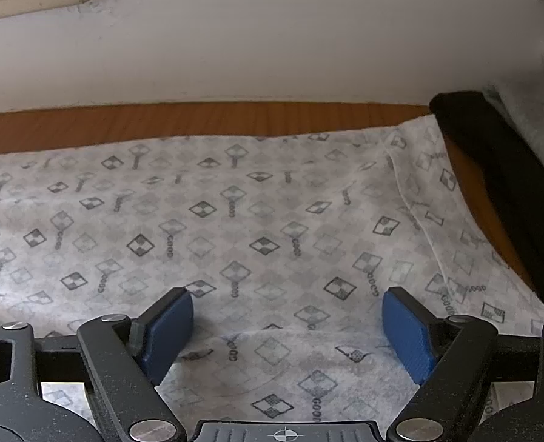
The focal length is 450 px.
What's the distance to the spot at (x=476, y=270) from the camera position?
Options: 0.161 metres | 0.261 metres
0.161 metres
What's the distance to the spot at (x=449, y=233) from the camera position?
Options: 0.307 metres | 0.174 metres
0.174 metres
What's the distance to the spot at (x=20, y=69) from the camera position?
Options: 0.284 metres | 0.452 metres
0.284 metres
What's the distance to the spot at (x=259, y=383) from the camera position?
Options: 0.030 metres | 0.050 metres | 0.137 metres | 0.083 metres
0.137 metres
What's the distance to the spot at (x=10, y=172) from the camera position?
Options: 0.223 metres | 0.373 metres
0.223 metres
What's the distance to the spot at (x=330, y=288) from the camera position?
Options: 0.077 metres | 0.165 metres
0.165 metres
